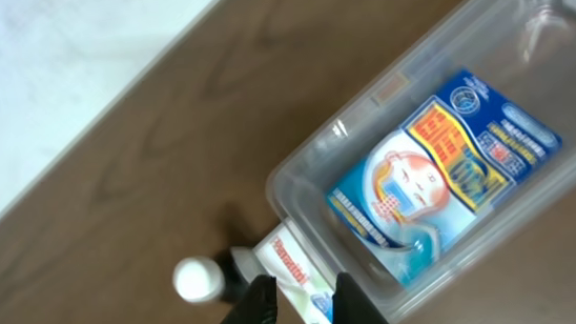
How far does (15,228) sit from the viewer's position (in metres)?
0.485

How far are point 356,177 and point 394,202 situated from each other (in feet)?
0.130

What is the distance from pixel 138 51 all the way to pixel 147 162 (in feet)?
0.469

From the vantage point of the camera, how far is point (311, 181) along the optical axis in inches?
11.11

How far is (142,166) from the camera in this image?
435 millimetres

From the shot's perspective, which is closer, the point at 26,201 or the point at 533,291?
the point at 533,291

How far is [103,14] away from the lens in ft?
1.258

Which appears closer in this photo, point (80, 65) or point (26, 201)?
point (80, 65)

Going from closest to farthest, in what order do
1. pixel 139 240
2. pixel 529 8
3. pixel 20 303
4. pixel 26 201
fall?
pixel 529 8 < pixel 139 240 < pixel 20 303 < pixel 26 201

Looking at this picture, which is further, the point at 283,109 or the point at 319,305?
the point at 283,109

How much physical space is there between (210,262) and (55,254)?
1.033 feet

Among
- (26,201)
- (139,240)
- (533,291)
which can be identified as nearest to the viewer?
(533,291)

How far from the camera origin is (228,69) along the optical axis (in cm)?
42.6

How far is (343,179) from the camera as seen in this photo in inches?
12.15

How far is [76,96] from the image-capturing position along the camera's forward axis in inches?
17.08

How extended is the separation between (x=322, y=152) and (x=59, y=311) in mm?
399

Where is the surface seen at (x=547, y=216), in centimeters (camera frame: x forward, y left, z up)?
(27.5, -21.5, -4.5)

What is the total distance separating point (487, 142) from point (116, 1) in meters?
0.402

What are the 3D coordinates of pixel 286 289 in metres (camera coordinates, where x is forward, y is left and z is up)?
(0.308, 0.001, -0.116)

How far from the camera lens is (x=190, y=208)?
0.395 m

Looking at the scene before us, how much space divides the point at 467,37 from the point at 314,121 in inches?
6.40

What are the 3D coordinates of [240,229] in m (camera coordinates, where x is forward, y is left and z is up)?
(0.367, 0.051, -0.073)

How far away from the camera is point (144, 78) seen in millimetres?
471
